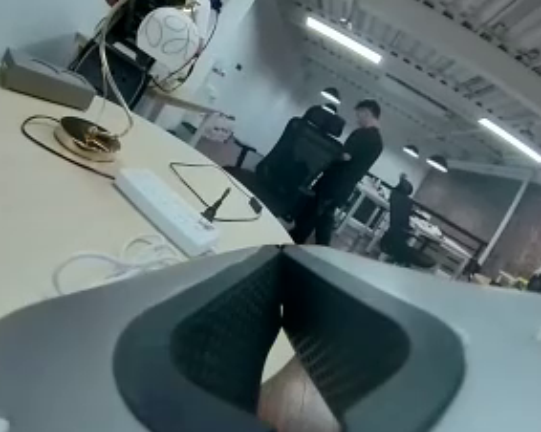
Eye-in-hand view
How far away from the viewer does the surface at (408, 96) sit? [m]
3.95

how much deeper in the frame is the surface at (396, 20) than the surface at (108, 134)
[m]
1.74

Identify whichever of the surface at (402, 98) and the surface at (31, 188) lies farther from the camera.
surface at (402, 98)

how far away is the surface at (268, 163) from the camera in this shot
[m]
2.03

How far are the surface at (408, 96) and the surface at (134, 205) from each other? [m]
4.55

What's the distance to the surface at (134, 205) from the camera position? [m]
0.49

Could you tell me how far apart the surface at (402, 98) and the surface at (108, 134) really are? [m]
4.60

